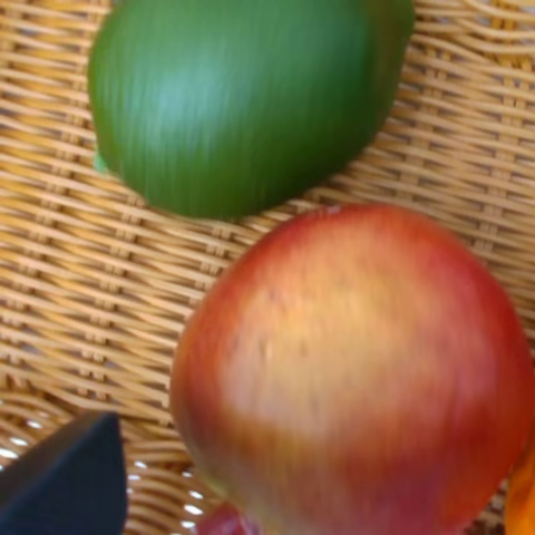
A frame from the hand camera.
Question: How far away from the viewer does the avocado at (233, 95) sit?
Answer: The avocado at (233, 95) sits about 15.1 centimeters away.

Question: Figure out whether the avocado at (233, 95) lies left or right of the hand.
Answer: Left, judging by the image.

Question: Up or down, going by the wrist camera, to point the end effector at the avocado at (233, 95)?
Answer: Up, as the camera sees it.

